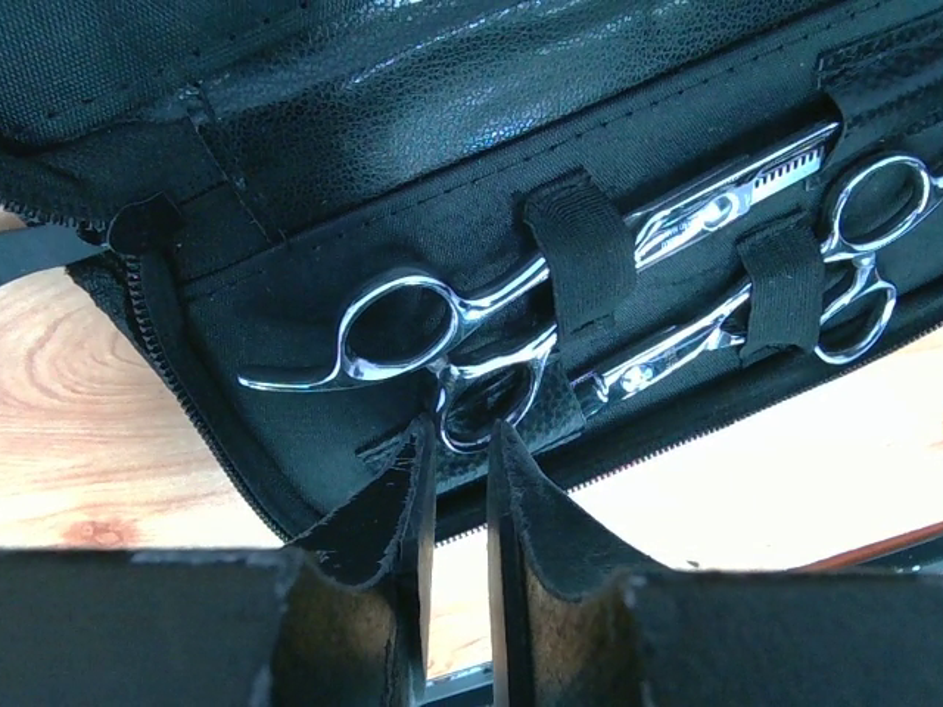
The black zippered case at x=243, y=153 lies roughly 0.077 m from the fingertips.
